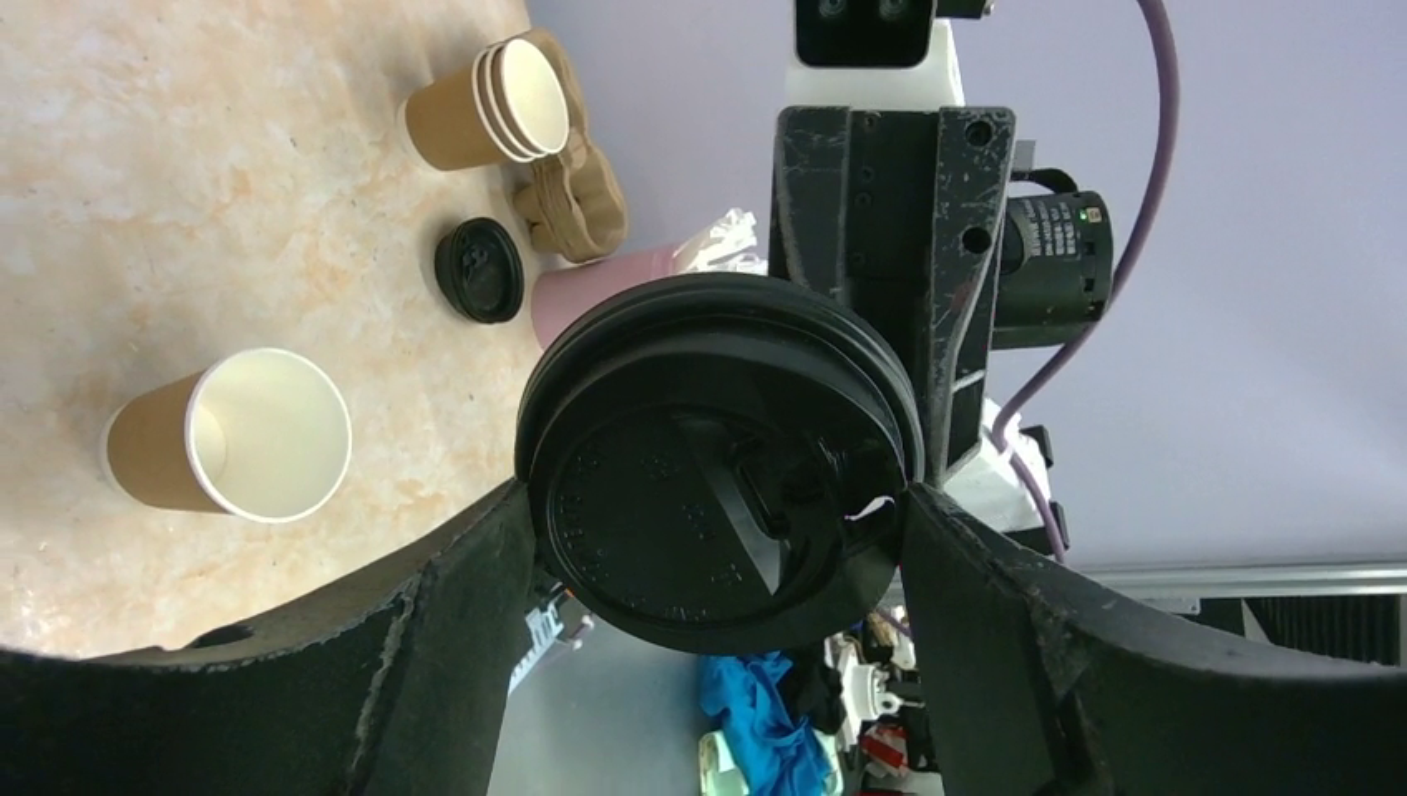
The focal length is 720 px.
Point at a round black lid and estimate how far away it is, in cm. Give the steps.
Position in the image: (722, 465)
Edges: (516, 463), (920, 463)
Span in pixels = 920 - 516 = 404 px
Actual span ~ 7.8 cm
Depth = focal length * actual span / span in pixels = 720 * 7.8 / 404 = 13.9 cm
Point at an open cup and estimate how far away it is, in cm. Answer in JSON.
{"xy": [249, 435], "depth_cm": 41.5}
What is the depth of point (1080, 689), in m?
0.068
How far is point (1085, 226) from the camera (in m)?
0.284
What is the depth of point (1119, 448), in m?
0.799
